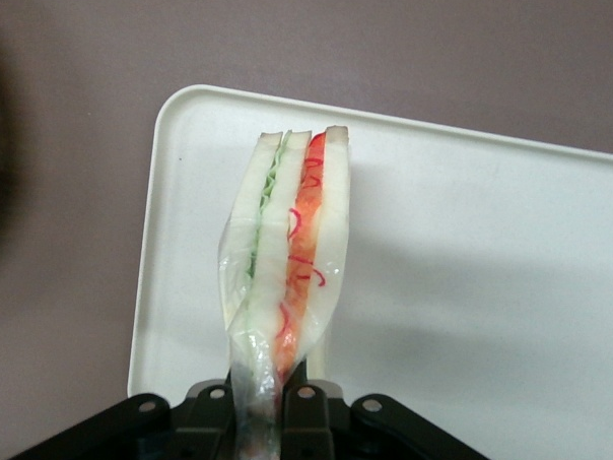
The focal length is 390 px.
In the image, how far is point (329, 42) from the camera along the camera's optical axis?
0.861 ft

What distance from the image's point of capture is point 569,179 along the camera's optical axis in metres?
0.257

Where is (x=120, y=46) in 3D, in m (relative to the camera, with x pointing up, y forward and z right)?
(0.131, 0.279, -0.132)

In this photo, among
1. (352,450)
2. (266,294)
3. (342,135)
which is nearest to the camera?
(352,450)

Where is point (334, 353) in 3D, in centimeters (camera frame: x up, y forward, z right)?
(-9.2, 29.1, 2.1)

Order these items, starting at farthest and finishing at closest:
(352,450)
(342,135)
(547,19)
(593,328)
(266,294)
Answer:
(593,328), (547,19), (342,135), (266,294), (352,450)

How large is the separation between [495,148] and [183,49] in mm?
223

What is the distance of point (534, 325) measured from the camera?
273mm

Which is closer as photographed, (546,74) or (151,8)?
(546,74)

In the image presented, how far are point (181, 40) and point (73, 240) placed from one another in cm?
17.2

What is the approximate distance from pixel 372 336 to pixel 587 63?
0.736 ft

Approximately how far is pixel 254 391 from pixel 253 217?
0.072 metres

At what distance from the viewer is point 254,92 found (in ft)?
0.896

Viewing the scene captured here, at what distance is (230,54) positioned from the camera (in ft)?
0.889

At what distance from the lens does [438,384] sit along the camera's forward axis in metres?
0.286

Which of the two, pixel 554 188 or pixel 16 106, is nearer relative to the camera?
pixel 554 188

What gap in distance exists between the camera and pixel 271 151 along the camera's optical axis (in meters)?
0.198

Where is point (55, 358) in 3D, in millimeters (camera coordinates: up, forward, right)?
(-108, 323, -209)

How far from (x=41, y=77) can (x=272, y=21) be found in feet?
0.579

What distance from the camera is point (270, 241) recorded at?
0.158 meters

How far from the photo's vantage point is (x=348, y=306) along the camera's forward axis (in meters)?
0.285

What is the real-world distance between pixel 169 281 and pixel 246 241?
0.536 ft

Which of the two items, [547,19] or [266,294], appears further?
[547,19]
